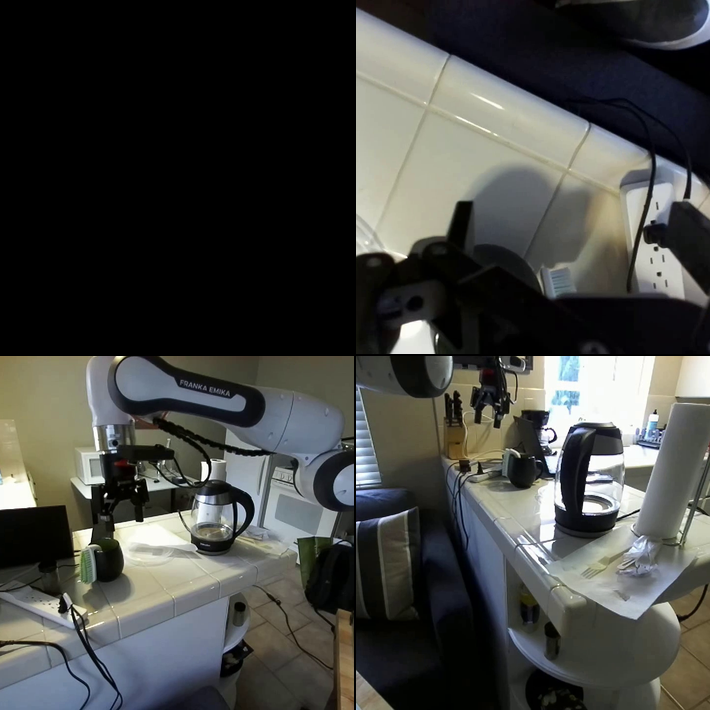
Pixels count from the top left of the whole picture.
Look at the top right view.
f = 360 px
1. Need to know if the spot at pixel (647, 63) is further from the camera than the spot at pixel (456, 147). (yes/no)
Yes
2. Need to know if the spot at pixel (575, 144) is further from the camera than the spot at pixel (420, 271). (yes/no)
Yes
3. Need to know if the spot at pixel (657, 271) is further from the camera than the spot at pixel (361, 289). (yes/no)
Yes
